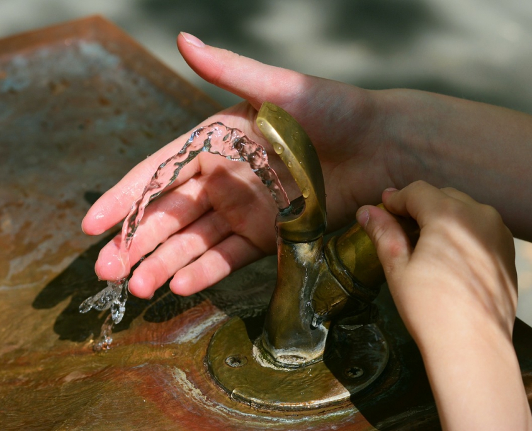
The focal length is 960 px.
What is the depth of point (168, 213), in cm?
62.5
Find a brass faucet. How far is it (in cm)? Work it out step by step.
Pixel: (306, 301)
Edges: (299, 125), (299, 409)
Size in pixels = 409 - 125 = 284 px
Physical size ≈ 15.7 cm
Depth = focal length · physical size / size in pixels = 960 · 15.7 / 284 = 53.1 cm
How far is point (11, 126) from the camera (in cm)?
75.8
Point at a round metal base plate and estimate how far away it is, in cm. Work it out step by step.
Pixel: (299, 382)
Edges: (209, 370), (384, 366)
Size in pixels = √((384 - 209)² + (370 - 366)²) = 175 px
Physical size ≈ 9.9 cm
Depth = focal length · physical size / size in pixels = 960 · 9.9 / 175 = 54.3 cm
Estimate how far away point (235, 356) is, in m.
0.556
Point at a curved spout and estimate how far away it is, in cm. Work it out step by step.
Pixel: (310, 261)
Edges: (285, 111), (321, 357)
Size in pixels = √((321 - 285)² + (357 - 111)²) = 249 px
Physical size ≈ 13.5 cm
Depth = focal length · physical size / size in pixels = 960 · 13.5 / 249 = 52.0 cm
